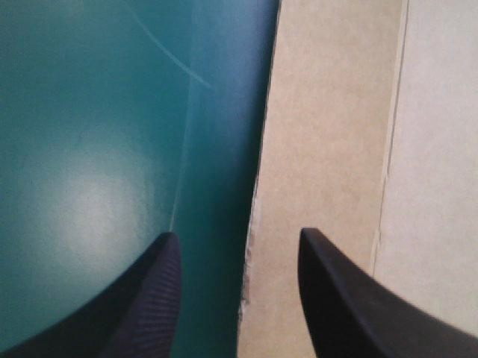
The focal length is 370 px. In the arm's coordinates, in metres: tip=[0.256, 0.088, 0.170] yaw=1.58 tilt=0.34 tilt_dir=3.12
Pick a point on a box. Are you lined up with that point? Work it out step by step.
Box: pixel (328, 149)
Spot straight below the gripper: (237, 209)
Offset right in the image ≈ 0.055 m
Offset up in the image ≈ 0.034 m
Image right, in the arm's axes = (cos(yaw), sin(yaw)) = (cos(1.58), sin(1.58)) = (-0.009, 1.000)
Image up, in the arm's axes = (-sin(yaw), cos(yaw)) = (-1.000, -0.009)
Move = offset right × image right + offset up × image up = 0.055 × (-0.009, 1.000) + 0.034 × (-1.000, -0.009) = (-0.034, 0.055) m
Goal = tip + move = (0.256, 0.088) + (-0.034, 0.055) = (0.222, 0.143) m
Distance to move = √((-0.034)² + 0.055²) = 0.065 m
Lined up (within 0.02 m)? 0.065 ≥ 0.02, so no
